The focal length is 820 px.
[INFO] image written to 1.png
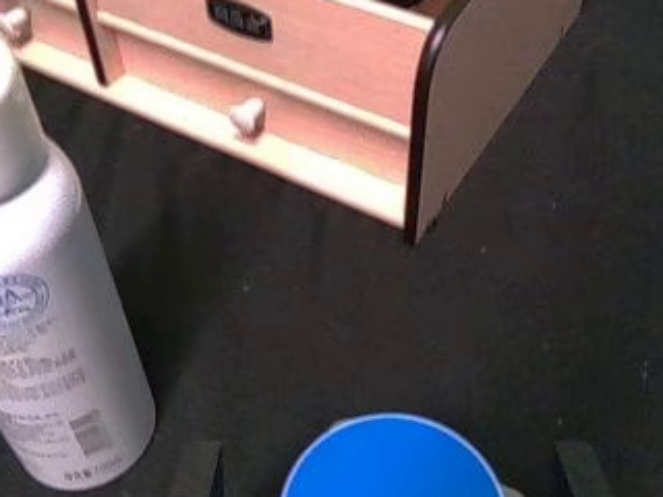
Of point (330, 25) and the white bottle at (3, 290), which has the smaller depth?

the white bottle at (3, 290)

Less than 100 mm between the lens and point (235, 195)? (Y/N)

N

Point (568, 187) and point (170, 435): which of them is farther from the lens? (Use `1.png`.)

point (568, 187)

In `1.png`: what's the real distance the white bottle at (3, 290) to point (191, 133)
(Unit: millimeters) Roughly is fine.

187 mm

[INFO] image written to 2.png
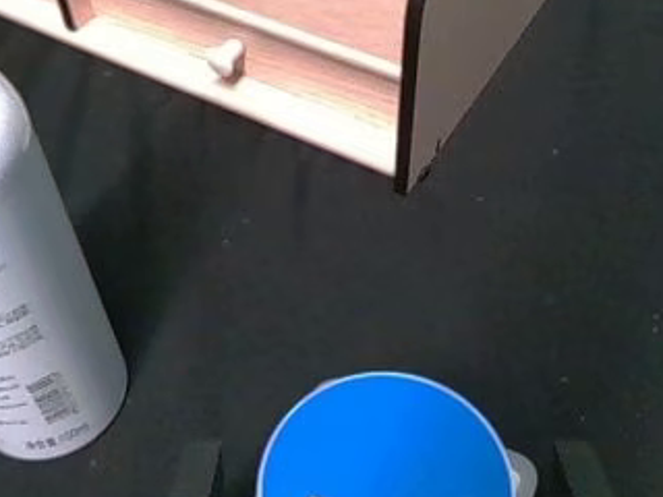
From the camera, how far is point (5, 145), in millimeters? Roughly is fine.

161 mm

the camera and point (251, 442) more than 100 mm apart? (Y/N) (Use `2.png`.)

Y

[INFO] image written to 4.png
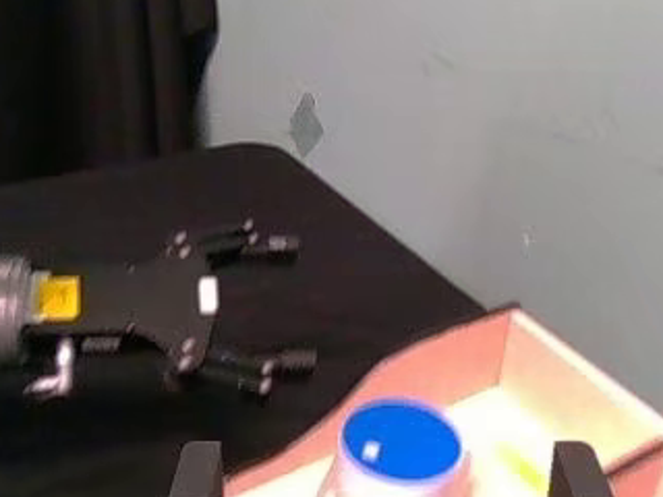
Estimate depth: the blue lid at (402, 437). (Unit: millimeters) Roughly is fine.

354 mm

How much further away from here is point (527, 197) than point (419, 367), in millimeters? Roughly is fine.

196 mm

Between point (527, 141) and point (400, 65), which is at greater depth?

point (400, 65)

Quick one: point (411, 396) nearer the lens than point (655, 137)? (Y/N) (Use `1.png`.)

Y

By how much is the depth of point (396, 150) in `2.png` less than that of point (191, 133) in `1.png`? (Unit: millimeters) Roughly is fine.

79 mm

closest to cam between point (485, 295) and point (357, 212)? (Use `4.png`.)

point (485, 295)

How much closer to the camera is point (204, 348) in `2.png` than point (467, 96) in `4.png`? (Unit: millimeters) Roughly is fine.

393 mm

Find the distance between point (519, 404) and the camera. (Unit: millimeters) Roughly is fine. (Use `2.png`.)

245 mm

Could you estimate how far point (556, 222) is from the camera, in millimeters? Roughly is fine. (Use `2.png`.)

288 mm

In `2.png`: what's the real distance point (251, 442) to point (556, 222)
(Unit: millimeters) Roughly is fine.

131 mm

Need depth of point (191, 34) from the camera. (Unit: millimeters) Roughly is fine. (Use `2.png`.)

323 mm

